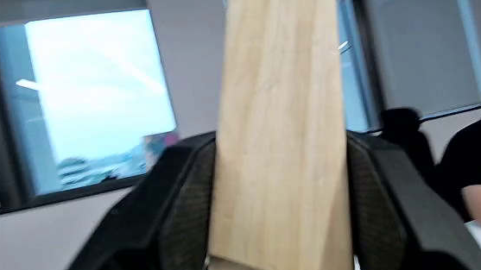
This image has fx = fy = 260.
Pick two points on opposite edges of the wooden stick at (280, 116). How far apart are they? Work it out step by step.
Actual span ~ 3.9 cm
Edge pixels: (220, 116), (343, 116)
Apparent span = 343 - 220 = 123 px
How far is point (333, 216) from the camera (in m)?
0.07
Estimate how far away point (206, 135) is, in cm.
8.7
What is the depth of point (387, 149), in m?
0.07
